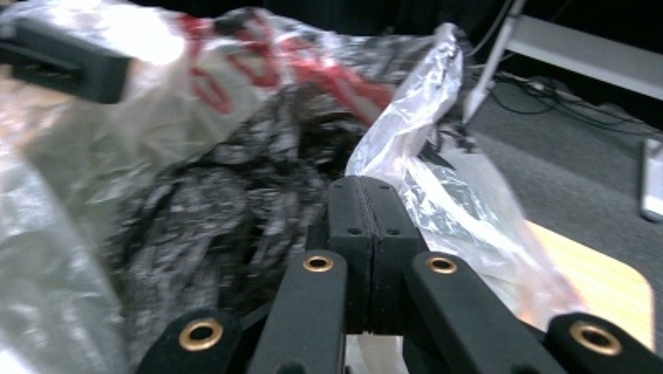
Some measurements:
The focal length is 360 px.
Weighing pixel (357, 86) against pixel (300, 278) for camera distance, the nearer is pixel (300, 278).
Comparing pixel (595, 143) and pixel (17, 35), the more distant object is pixel (595, 143).
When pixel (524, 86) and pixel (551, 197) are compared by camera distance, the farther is pixel (524, 86).
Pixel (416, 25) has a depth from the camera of 1.93 metres.
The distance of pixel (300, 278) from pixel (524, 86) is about 2.04 metres.
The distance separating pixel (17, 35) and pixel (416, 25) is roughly 2.05 metres.
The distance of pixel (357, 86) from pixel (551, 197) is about 1.35 metres.
